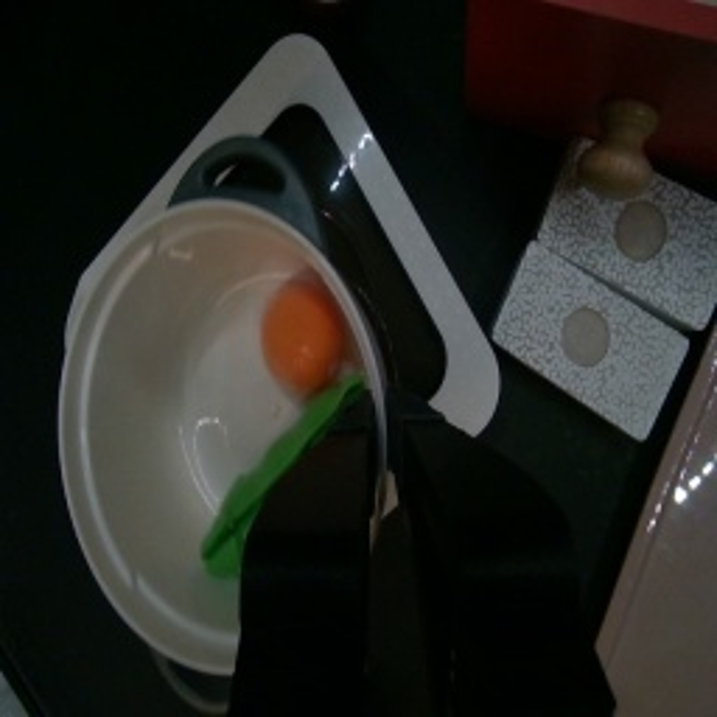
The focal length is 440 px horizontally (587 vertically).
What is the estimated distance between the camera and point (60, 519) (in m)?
0.243

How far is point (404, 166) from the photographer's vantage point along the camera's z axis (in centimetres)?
20.6

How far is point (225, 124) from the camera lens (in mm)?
215
